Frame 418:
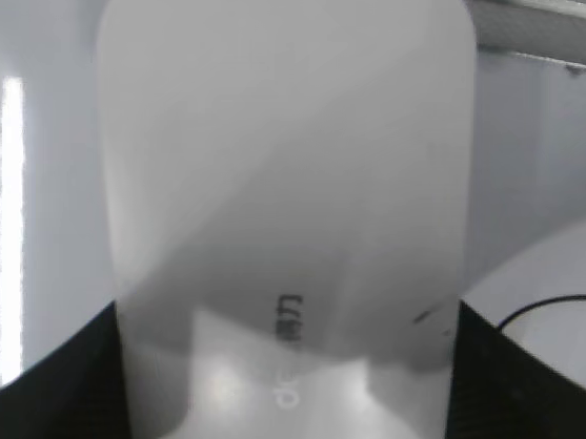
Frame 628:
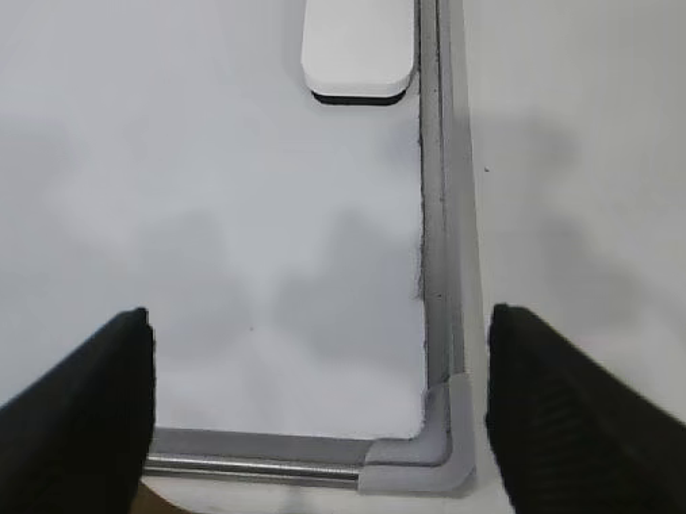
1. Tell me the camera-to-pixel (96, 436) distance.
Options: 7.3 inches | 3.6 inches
3.6 inches
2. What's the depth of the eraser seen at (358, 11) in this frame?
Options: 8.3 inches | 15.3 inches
15.3 inches
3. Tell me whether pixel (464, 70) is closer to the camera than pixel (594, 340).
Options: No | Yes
No
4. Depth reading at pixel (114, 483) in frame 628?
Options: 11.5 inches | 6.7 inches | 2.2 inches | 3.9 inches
3.9 inches
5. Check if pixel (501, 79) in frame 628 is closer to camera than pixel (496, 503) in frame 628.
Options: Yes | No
No
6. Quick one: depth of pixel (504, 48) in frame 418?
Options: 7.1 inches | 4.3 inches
4.3 inches
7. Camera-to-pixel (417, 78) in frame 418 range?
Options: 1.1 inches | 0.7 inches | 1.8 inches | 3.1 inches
3.1 inches
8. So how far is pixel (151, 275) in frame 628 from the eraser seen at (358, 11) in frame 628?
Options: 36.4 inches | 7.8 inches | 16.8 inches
7.8 inches
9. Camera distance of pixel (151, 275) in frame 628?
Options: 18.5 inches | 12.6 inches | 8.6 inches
12.6 inches
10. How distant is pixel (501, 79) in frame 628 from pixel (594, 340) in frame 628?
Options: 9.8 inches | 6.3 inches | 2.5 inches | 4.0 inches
6.3 inches
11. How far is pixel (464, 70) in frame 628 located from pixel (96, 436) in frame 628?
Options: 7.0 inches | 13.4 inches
13.4 inches
